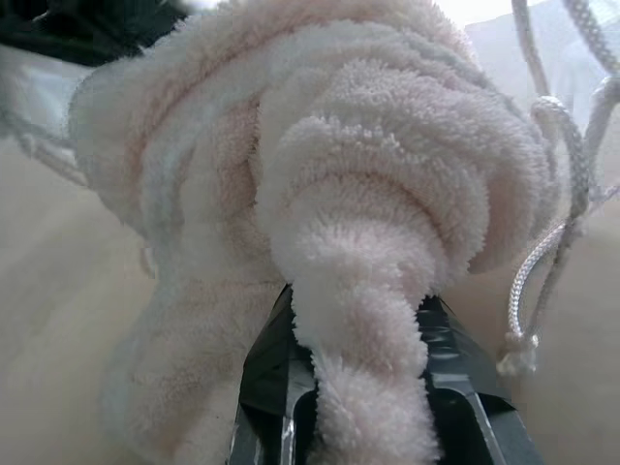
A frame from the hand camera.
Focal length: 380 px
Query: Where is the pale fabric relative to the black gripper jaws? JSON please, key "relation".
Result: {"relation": "between the jaws"}
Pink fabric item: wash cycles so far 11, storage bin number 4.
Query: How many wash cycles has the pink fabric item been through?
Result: 11 wash cycles
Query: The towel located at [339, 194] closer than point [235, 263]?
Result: yes
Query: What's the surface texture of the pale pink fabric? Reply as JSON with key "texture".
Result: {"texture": "fluffy"}
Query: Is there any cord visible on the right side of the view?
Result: Yes, a white cord.
